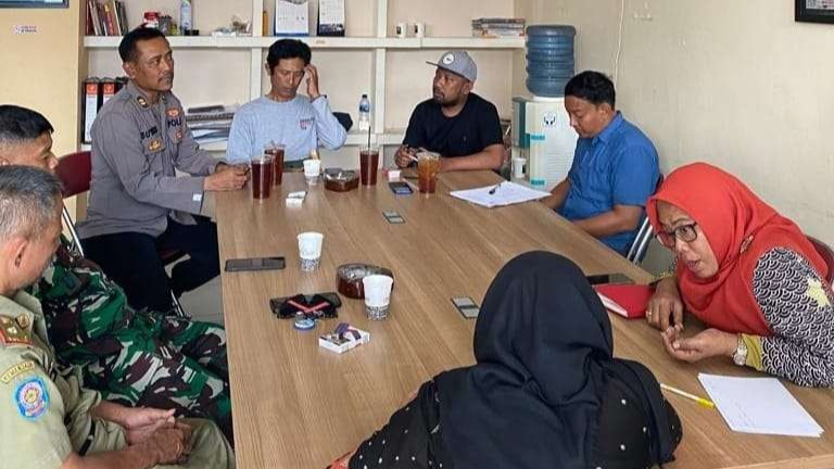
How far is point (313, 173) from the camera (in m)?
3.23
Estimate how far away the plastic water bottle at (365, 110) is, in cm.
487.5
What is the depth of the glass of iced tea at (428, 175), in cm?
310.7
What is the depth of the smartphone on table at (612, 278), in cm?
214.6
